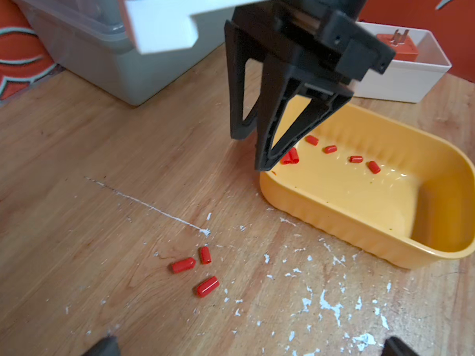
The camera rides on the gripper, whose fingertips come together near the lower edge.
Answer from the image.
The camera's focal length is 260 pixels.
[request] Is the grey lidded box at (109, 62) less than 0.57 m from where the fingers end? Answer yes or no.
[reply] Yes.
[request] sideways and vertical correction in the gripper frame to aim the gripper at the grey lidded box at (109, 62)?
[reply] Left 0.178 m / up 0.083 m.
